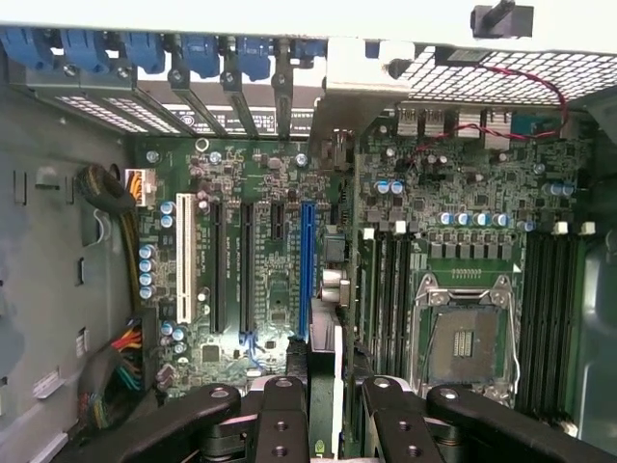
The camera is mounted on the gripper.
Q1. Work out how much farther the green motherboard at [271, 242] lies from the camera than point [137, 413] does. (Unit: inches) Tell me briefly.
A1. The gap is 1.8 inches.

Q2. Estimate the true distance between point [137, 413] and the green motherboard at [271, 242]. (Unit: inches) Tell me briefly.
A2. Close to 5.1 inches.

Q3. Is the camera closer to point [249, 39] than to point [420, 293]? Answer yes or no.
A3. yes

Q4. Point [311, 112] — depth? (Unit: inches) Tell me briefly.
A4. 7.5 inches or so.

Q5. Checking: how far is point [474, 220] from my camera right now? (Unit: inches) Tell me briefly.
A5. The camera is 10.5 inches from point [474, 220].

Q6. At what distance from the camera does point [600, 446] appear? (Unit: inches) Tell me briefly.
A6. Roughly 10.4 inches from the viewpoint.

